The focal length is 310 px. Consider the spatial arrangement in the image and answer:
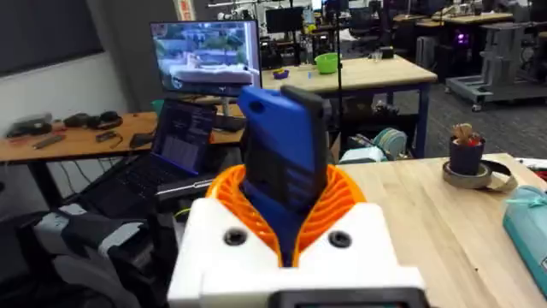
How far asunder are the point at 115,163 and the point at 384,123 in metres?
2.537

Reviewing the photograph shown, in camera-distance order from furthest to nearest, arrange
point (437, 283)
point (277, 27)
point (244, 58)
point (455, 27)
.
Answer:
point (277, 27) → point (455, 27) → point (244, 58) → point (437, 283)

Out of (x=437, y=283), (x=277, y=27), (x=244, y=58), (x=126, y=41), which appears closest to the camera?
(x=437, y=283)

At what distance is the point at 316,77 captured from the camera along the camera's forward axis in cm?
243.8

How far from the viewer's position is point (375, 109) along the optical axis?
2.494 metres

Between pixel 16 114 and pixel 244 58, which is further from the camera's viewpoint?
pixel 16 114

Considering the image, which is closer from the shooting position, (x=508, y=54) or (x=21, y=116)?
(x=21, y=116)

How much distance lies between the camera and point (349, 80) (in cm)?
224.0

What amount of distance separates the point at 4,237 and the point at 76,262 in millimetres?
1472

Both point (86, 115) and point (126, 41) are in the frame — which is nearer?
point (86, 115)

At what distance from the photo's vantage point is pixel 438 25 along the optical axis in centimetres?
461.8

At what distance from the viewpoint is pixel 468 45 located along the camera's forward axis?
4447 mm

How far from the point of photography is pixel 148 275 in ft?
1.143

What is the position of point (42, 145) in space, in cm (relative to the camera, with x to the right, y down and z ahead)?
(-127.7, -2.4, 169.5)

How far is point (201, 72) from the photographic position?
1.570 meters

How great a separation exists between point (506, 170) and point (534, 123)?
294.8 centimetres

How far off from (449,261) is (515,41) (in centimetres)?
376.2

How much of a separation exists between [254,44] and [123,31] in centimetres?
214.6

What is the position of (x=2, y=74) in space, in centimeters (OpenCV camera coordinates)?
(-177.7, -48.3, 202.3)

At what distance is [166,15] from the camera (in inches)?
113.75

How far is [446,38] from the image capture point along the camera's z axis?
4.697 metres

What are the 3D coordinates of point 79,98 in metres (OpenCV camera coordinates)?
(-1.696, -0.435, 2.682)

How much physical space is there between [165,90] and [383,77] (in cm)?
146.3
